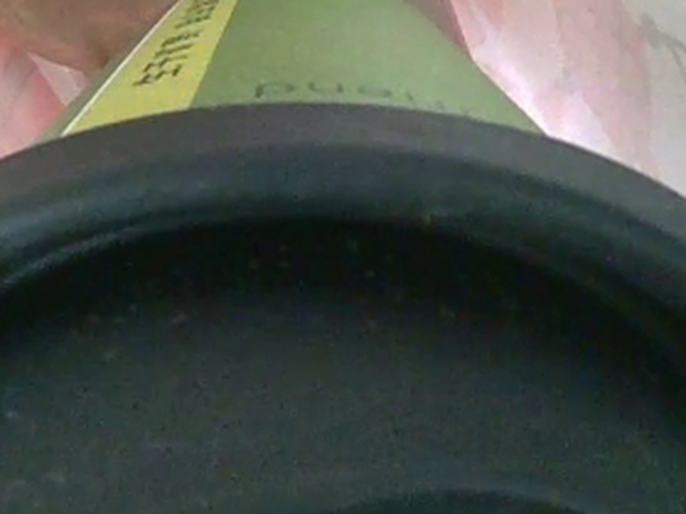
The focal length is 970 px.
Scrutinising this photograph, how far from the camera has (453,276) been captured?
0.06 m

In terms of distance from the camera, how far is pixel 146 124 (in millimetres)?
61

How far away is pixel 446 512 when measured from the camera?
0.05 meters

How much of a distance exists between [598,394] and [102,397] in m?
0.03

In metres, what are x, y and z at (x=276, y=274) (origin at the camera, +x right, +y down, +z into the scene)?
(-0.004, 0.001, 0.061)

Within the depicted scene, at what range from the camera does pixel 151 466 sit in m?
0.05

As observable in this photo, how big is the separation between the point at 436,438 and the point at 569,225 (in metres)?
0.02

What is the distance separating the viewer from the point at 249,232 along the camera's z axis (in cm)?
6.2

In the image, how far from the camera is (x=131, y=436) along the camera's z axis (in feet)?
0.18

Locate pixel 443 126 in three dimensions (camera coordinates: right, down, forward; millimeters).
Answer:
(6, -8, 61)

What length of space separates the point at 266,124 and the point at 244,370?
0.59 inches

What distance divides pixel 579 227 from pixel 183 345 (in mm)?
25

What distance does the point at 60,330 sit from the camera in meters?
0.06

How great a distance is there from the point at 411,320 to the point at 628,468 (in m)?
0.01

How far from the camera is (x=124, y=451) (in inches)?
2.12

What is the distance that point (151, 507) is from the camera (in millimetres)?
51

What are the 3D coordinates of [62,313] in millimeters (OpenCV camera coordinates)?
(-18, 4, 62)
